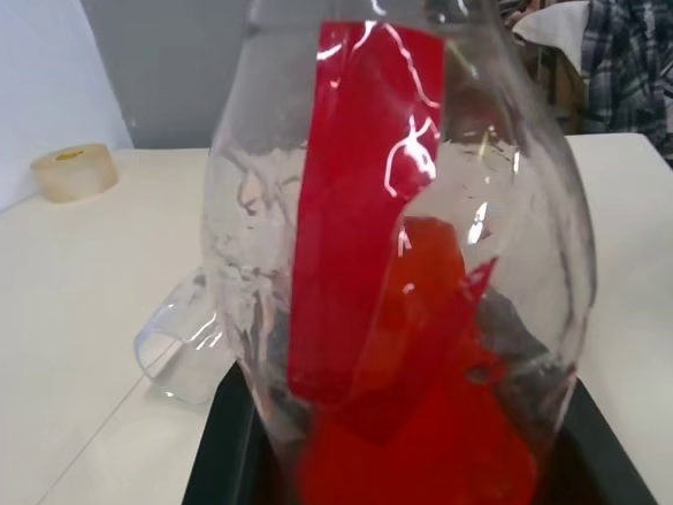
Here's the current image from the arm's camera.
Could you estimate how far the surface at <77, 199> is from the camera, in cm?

Depth: 65.5 centimeters.

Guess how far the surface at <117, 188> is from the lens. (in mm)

That's 679 millimeters.

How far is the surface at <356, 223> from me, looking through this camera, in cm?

The depth is 7.9 centimeters.

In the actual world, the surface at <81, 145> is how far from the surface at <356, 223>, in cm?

Looks like 77.6 centimeters.

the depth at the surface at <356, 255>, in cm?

Around 7.5 centimeters.

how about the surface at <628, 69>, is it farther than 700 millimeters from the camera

Yes

